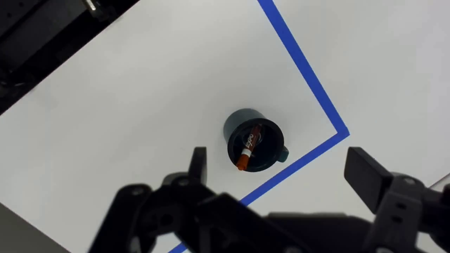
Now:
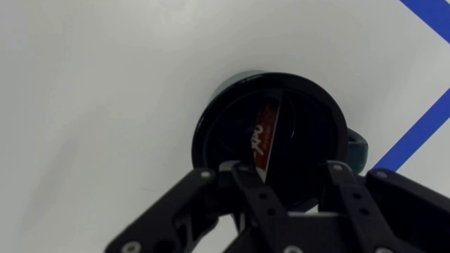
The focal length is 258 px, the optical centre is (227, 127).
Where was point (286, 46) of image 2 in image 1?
[265, 104]
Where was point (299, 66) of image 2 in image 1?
[267, 113]
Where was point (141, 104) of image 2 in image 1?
[193, 109]
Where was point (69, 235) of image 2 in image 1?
[126, 164]
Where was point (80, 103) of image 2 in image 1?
[164, 100]
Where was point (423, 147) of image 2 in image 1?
[308, 163]
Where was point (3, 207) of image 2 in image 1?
[99, 139]
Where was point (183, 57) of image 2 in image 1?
[220, 94]
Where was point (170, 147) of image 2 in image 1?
[198, 132]
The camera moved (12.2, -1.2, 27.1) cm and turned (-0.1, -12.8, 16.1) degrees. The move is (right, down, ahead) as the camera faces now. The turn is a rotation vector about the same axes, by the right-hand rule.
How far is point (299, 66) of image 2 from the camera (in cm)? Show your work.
In image 1: (267, 113)
Lens distortion: small
Without the rotation = (267, 113) rotated by (0.1, 12.8, -16.1) degrees = (322, 92)
Shift in y = 92 − 66 = 26 px
Pixels from centre = 92 − 127 = -35 px
Depth = (focal length × move down − pixels from centre × move ahead) ÷ shift = (258 × (-1.2) − (-35) × 27.1) ÷ 26 = (-309.6 − (-948.5)) ÷ 26 = 638.9 ÷ 26 = 24.6 cm
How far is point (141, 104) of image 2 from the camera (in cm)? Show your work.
In image 1: (193, 109)
Lens distortion: small
Without the rotation = (193, 109) rotated by (0.1, 12.8, -16.1) degrees = (246, 111)
Shift in x = 246 − 141 = 105 px
Pixels from centre = 246 − 227 = 19 px
Depth = (focal length × move right − pixels from centre × move ahead) ÷ shift = (258 × 12.2 − 19 × 27.1) ÷ 105 = (3147.6 − 514.9) ÷ 105 = 2632.7 ÷ 105 = 25.1 cm
